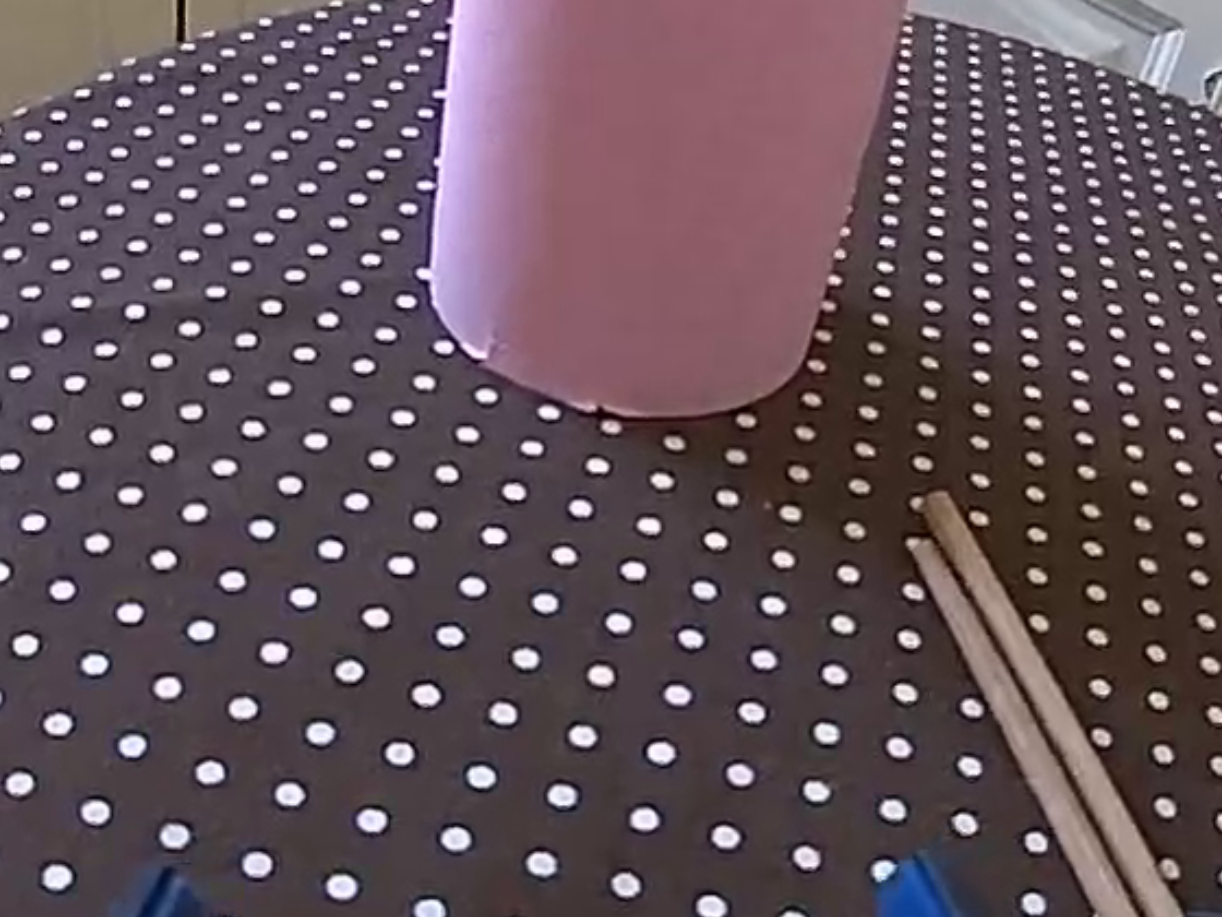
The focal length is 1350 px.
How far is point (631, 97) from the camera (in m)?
0.208
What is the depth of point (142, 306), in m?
0.258
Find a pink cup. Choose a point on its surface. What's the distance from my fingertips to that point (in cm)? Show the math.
Where the fingertips would meet: at (531, 891), depth ≈ 13.1 cm
Pink cup: at (675, 14), depth ≈ 19.6 cm
Forward = object depth − fingertip depth = 19.6 − 13.1 = 6.5 cm
Right of the fingertips ≈ 2.2 cm
Down from the fingertips ≈ -11.6 cm
Total distance = √(forward² + right² + down²) = √(6.5² + 2.2² + (-11.6)²) = 13.5 cm
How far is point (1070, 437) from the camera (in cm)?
26.8
